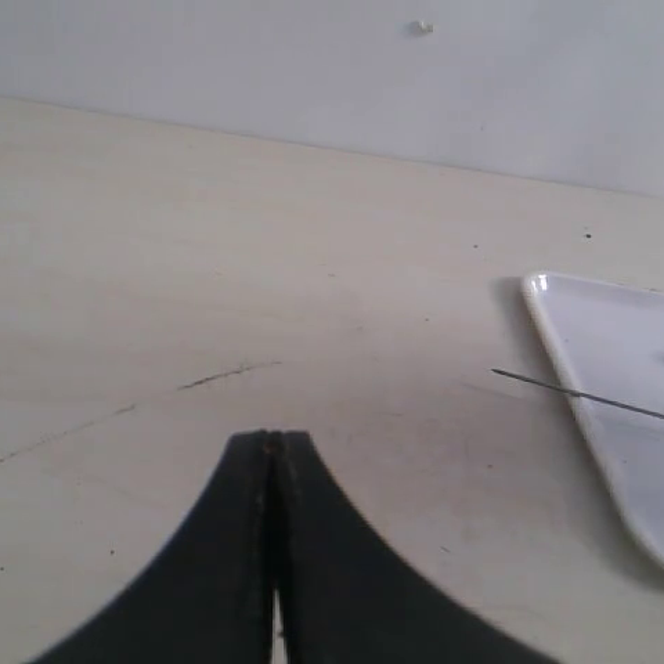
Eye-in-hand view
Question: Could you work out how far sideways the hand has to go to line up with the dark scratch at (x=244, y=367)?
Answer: Left by 0.4in

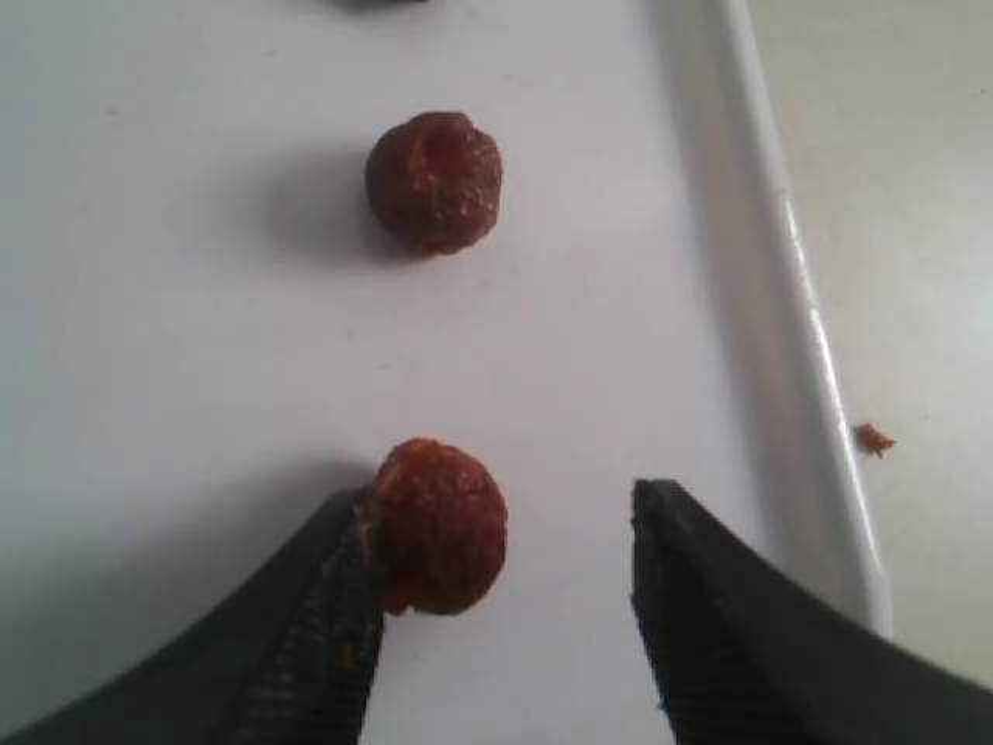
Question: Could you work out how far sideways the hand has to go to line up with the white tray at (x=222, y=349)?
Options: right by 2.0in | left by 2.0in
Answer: left by 2.0in

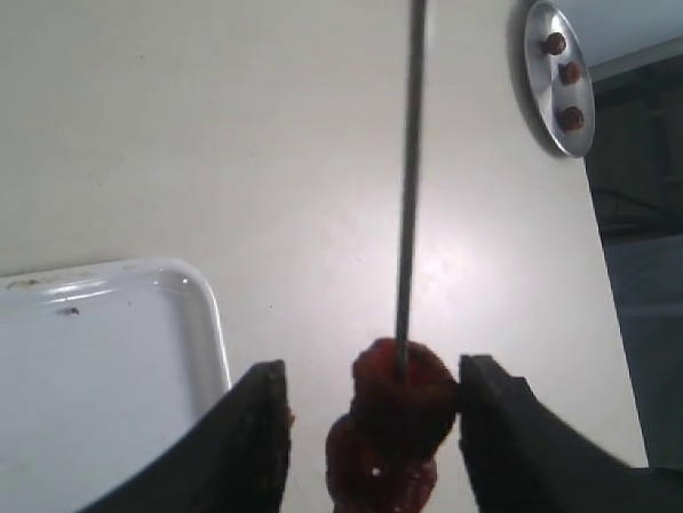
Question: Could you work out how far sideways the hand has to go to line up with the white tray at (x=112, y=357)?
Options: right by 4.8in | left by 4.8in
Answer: left by 4.8in

